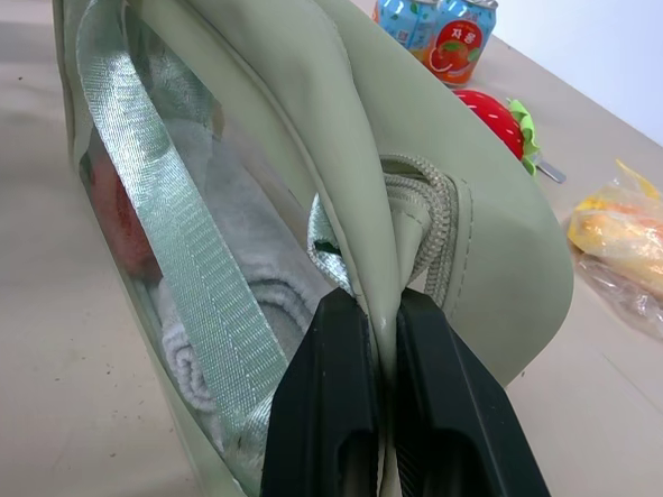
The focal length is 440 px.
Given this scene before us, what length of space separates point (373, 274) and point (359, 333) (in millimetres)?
13

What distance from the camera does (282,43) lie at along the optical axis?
102mm

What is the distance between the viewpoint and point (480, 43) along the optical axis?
0.483m

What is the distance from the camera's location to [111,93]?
0.522 feet

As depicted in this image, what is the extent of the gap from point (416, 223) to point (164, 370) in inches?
5.91

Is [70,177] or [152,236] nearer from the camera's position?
[152,236]

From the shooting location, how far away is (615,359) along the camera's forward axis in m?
0.267

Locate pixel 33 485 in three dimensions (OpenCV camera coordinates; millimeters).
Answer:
(-106, 84, 154)

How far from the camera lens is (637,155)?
1.659 feet

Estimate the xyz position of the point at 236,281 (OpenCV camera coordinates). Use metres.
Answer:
(-0.028, 0.010, 0.131)

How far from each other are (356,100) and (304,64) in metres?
0.014

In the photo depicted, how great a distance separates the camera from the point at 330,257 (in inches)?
3.42

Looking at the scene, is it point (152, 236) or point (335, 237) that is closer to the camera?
point (335, 237)

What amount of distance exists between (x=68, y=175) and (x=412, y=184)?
0.245 meters

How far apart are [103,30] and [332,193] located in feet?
0.404

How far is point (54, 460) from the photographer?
0.161 m

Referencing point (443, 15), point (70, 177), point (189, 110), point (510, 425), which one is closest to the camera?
point (510, 425)

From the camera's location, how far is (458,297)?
0.345 ft

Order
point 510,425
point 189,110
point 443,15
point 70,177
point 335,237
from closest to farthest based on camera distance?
point 510,425, point 335,237, point 189,110, point 70,177, point 443,15

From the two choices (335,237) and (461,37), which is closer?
(335,237)

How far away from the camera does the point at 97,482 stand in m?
0.159

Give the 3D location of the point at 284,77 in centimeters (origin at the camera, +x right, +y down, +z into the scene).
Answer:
(-1.1, -3.9, 10.1)

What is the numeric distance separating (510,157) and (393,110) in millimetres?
34
